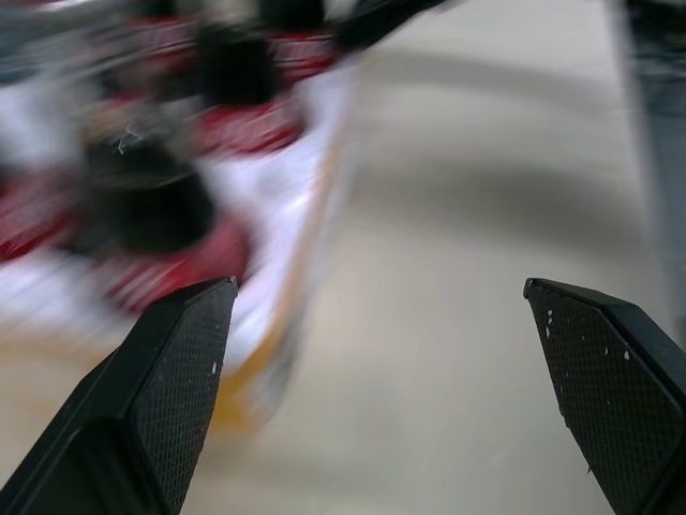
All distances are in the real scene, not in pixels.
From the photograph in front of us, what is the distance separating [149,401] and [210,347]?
0.082ft

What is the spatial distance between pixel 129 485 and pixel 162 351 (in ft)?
0.063

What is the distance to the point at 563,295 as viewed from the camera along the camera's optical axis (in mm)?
88

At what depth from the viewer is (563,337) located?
0.087 m

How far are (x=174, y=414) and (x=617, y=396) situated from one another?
0.072 m

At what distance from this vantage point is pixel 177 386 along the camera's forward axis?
0.068 meters

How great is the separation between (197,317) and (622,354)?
74mm

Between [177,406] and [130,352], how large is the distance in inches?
0.46

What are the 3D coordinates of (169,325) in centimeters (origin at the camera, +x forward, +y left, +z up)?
(7.0, 2.9, -1.1)

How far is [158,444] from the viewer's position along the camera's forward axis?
0.062 metres

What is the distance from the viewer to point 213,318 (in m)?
0.088

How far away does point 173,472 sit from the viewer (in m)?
0.066

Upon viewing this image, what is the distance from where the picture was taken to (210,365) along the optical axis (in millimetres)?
84

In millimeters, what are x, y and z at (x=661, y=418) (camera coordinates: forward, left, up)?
(59, -45, -23)

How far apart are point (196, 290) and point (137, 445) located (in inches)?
1.38

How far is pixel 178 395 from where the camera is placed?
0.069 meters

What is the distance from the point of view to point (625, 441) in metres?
0.067

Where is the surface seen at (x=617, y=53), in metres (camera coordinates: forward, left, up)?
(0.469, -0.309, 0.232)
